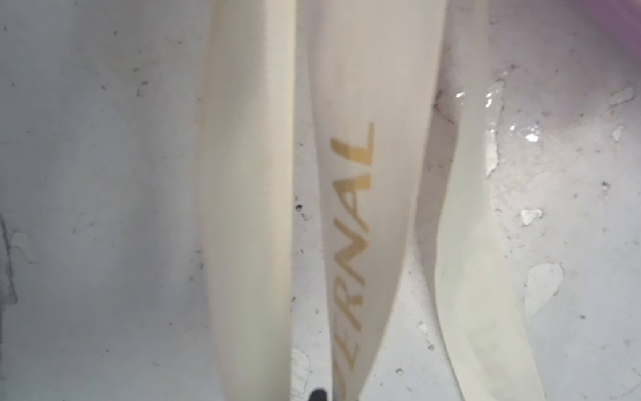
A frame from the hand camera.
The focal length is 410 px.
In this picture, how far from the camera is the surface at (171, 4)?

roughly 113 mm

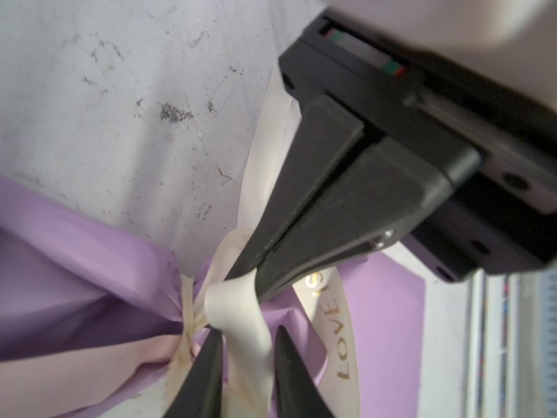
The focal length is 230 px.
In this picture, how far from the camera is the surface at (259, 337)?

roughly 86 mm

